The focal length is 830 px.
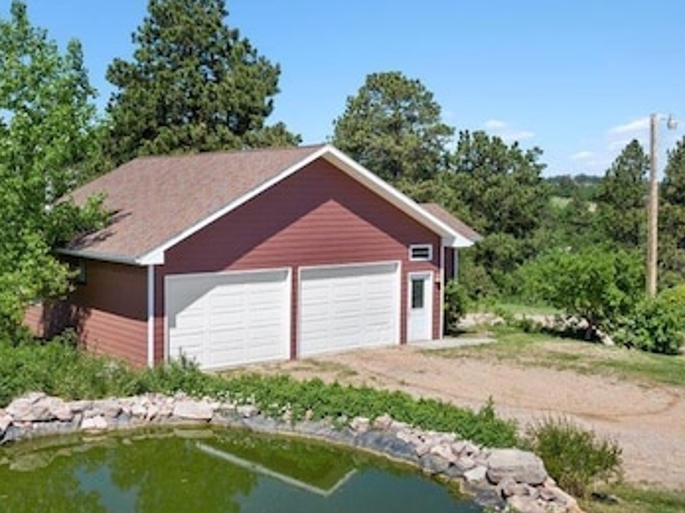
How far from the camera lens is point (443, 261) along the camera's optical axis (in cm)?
2085

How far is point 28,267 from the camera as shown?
1612cm

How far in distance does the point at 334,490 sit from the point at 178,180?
10.8 metres

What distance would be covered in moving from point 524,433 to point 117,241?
8856mm

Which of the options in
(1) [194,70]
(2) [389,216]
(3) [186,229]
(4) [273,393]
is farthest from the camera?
(1) [194,70]

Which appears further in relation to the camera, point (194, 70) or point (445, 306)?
point (194, 70)

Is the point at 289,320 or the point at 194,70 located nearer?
the point at 289,320

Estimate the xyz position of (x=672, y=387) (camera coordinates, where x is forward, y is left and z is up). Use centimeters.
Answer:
(1589, -610, -243)

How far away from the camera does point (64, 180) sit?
1793 centimetres

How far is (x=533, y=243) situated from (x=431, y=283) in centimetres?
1731

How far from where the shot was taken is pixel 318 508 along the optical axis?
9335 millimetres

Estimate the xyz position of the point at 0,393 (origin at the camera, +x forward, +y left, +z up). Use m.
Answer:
(11.73, 4.93, -1.98)

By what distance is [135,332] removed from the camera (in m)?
15.9

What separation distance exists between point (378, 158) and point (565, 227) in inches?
687

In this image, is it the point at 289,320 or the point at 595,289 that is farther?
the point at 595,289

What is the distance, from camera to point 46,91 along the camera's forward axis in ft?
56.2

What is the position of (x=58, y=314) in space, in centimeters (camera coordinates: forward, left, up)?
(1857, 648, -132)

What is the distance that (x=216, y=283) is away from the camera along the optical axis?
1660cm

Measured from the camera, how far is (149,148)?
30739 millimetres

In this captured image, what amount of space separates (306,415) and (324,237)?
6.74m

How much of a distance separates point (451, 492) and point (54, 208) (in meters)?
11.0

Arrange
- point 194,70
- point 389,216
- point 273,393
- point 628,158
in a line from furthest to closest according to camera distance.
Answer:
1. point 628,158
2. point 194,70
3. point 389,216
4. point 273,393

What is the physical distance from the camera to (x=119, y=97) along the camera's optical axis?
3153 cm
